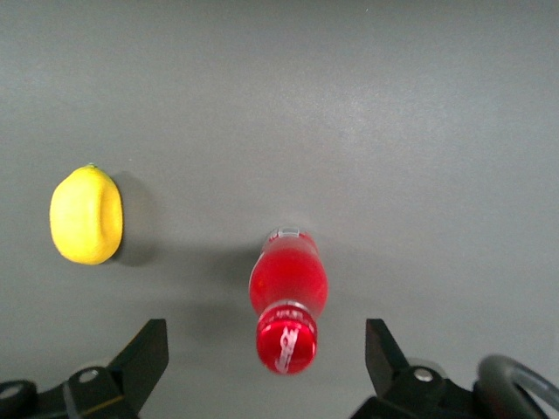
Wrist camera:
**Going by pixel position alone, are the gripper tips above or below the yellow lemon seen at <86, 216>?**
below

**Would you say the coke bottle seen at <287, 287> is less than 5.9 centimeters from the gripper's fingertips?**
yes

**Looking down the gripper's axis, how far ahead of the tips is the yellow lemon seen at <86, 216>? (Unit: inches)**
4.7

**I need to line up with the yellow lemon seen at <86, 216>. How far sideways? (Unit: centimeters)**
left: 14.9

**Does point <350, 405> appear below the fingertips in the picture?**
yes

